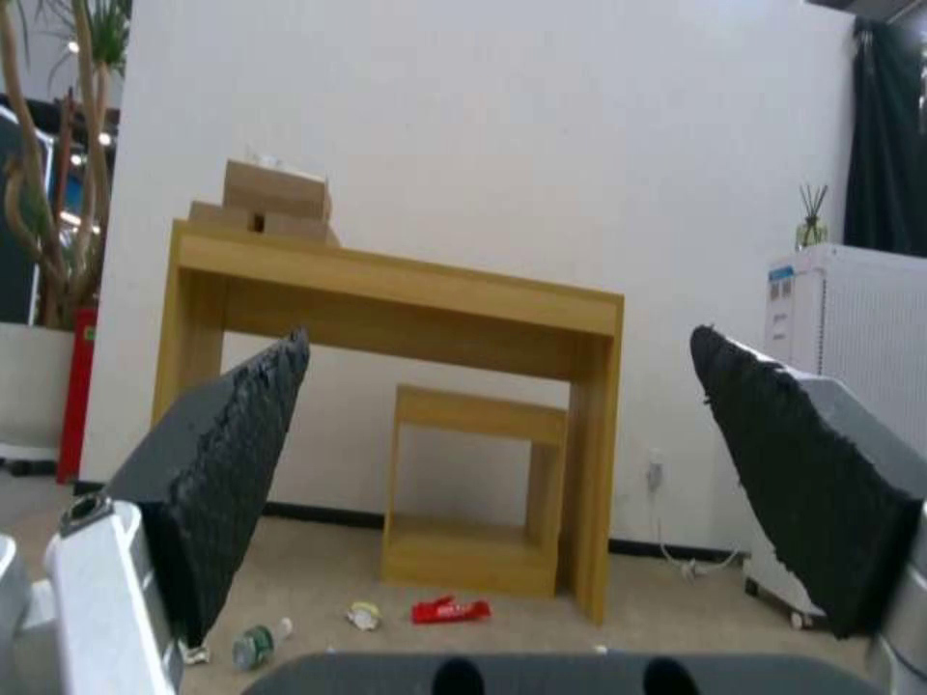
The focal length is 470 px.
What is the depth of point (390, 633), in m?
1.214
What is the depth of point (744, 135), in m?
2.242
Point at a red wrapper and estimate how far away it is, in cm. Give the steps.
Location: (450, 609)
Opposite edges: (411, 612), (490, 606)
Span in pixels = √((490 - 411)² + (612 - 606)²) = 79 px
Actual span ≈ 22.5 cm
Depth = focal length × actual span / span in pixels = 470 × 22.5 / 79 = 133.9 cm
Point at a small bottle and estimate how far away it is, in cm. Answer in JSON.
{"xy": [257, 643], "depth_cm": 100.6}
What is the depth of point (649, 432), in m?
2.144
